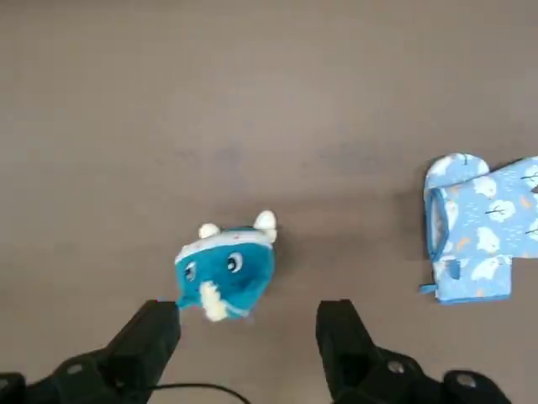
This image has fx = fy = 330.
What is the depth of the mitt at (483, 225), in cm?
55.1
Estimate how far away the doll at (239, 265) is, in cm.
45.2
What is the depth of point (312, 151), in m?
0.558
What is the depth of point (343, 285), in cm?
59.3
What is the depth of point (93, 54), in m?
0.544
